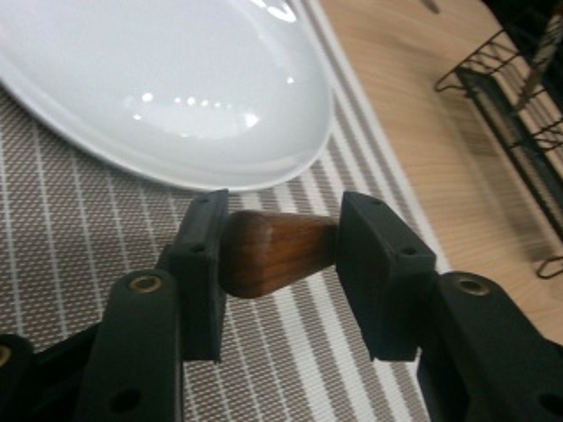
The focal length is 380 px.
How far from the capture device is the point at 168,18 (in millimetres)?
220

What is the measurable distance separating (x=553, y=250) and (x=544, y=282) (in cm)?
5.8

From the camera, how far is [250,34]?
0.26 m

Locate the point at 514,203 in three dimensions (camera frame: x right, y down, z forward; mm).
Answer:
(221, -7, 382)

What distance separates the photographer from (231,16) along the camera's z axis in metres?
0.26

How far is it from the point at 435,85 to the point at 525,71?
342mm

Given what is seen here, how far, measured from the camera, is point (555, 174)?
1.266 ft

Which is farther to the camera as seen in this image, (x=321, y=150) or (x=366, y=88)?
(x=366, y=88)

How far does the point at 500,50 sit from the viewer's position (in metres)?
0.61

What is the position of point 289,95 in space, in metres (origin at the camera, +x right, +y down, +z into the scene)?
(0.005, -0.074, 0.246)

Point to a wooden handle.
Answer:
[273, 252]

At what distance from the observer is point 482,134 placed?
1.365 ft

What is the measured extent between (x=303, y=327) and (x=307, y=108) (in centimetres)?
13.5

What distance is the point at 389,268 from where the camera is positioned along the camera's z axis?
0.08 meters

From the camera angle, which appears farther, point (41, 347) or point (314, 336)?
point (314, 336)

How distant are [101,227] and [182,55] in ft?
0.39

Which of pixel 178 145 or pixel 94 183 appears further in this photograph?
pixel 178 145

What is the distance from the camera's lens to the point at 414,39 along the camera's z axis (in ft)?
1.43
